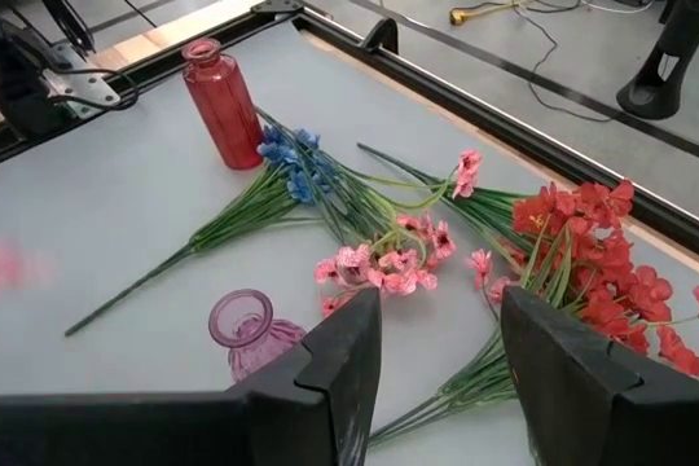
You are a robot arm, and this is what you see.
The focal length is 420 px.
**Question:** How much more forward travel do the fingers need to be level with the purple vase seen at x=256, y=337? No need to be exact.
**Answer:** 12 centimetres.

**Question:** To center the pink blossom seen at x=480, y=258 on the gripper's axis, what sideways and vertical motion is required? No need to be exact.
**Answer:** Right: 6 centimetres; down: 9 centimetres.

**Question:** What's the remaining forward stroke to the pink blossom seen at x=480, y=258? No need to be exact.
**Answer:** 24 centimetres.

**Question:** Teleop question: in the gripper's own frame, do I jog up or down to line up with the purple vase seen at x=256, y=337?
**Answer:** Down.

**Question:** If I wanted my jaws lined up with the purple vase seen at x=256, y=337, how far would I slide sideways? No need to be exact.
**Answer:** Left: 10 centimetres.

